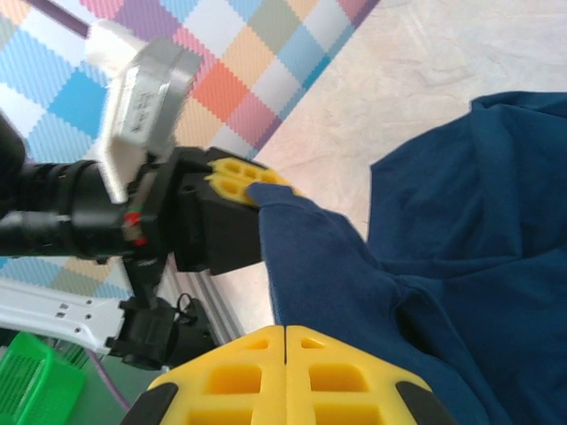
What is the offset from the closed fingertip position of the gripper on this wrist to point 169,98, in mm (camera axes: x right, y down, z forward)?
(-47, -83, 52)

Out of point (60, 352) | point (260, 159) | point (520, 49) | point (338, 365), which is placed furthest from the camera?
point (60, 352)

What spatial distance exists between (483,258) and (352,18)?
65.6 centimetres

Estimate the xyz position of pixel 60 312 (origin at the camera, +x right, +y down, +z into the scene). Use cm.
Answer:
(-26.3, 11.8, 41.5)

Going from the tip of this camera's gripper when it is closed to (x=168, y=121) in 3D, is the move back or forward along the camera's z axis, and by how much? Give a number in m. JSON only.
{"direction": "forward", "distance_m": 0.058}

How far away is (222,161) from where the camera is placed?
0.684 ft

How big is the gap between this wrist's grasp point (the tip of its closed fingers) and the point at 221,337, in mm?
465

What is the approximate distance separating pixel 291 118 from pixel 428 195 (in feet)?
1.263

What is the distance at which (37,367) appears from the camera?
899mm

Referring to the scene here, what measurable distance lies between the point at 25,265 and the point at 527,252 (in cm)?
78.5

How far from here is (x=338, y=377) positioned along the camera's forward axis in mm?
71

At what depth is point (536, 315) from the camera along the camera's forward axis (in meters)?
0.264

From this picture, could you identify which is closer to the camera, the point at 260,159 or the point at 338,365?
the point at 338,365

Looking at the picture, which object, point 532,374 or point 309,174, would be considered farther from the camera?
point 309,174

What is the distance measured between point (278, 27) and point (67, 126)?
438 mm

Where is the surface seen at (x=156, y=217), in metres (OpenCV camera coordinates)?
(-0.058, 0.002, 0.164)

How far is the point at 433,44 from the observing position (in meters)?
0.521

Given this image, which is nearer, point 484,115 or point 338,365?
point 338,365

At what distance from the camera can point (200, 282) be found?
0.634 m

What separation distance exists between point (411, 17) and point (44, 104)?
2.078 ft

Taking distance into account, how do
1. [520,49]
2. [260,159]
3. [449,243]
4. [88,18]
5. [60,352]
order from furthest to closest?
[60,352] > [260,159] > [88,18] > [520,49] > [449,243]

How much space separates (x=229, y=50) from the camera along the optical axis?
67.0cm

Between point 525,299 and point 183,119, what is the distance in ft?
2.017

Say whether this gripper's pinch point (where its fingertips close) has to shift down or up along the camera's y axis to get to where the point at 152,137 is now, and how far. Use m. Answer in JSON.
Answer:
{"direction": "up", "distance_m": 0.069}

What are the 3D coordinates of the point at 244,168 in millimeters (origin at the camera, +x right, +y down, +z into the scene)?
(-21, -28, 213)

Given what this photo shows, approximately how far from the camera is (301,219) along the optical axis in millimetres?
182

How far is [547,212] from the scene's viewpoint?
0.300 meters
